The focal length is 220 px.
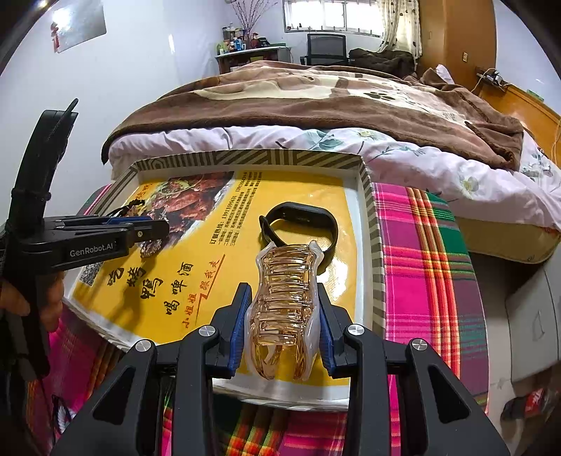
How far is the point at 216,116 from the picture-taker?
1.769 ft

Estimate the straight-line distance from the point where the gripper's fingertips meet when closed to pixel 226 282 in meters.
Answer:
0.055

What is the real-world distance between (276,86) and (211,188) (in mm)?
735

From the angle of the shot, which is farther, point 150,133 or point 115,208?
point 150,133

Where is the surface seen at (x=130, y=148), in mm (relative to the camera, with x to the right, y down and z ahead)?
(-477, -281, 533)

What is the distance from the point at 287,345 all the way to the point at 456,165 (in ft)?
1.788

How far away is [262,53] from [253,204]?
2.490 m

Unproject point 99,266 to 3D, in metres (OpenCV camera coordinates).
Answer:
(-0.209, 0.036, 0.185)

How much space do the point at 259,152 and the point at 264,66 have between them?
1543mm

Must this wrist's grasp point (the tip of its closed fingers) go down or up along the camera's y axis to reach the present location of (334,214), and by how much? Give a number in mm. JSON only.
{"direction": "up", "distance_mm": 57}

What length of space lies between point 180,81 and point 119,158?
1.425 metres

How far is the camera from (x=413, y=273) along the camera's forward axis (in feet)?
0.514

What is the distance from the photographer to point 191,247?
190mm

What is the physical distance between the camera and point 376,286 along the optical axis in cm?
12.8

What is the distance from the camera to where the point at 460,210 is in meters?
0.373

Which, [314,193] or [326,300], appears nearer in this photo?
[326,300]

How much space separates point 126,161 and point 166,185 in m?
0.509

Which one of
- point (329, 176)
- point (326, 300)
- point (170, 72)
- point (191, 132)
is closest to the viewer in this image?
point (326, 300)

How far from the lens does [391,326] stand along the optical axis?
13.2cm

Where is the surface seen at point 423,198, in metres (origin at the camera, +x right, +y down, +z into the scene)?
(0.174, -0.045, 0.214)

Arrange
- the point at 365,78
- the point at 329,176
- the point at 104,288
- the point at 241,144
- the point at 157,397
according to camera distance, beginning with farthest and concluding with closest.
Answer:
the point at 365,78
the point at 241,144
the point at 329,176
the point at 104,288
the point at 157,397

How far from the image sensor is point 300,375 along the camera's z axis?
8.4 cm

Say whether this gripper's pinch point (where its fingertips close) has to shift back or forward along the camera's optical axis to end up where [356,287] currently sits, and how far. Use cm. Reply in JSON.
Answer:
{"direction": "forward", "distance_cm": 2.5}

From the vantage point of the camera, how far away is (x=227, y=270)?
6.75 inches

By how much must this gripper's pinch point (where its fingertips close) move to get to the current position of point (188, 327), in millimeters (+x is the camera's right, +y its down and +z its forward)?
(-69, 33, 13)

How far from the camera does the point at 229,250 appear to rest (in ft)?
0.603

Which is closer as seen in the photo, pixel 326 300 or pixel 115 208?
pixel 326 300
